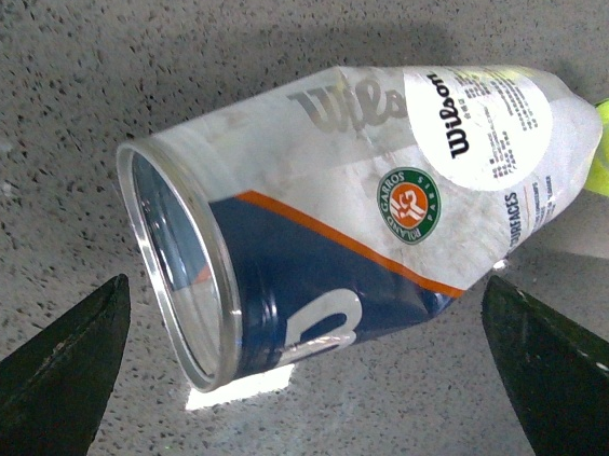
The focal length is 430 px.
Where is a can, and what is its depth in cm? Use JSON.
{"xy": [312, 218], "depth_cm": 11.7}
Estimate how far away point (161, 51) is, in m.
0.164
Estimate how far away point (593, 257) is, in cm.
34.6
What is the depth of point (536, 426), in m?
0.084
